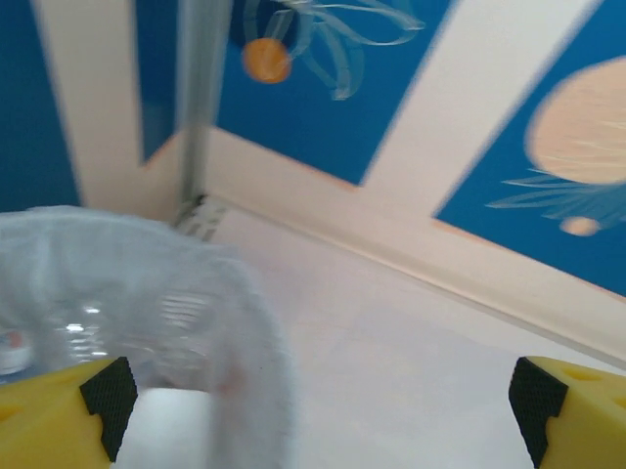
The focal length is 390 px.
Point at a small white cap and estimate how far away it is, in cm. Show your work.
Pixel: (16, 351)
Edge pixels: (16, 329), (16, 372)
Apparent size = 372 - 329 = 43 px
Real size ≈ 3.1 cm
Depth = focal length * real size / apparent size = 390 * 3.1 / 43 = 28.1 cm
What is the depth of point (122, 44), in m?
0.362
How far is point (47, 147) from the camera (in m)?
0.318
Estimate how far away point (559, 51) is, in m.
0.413
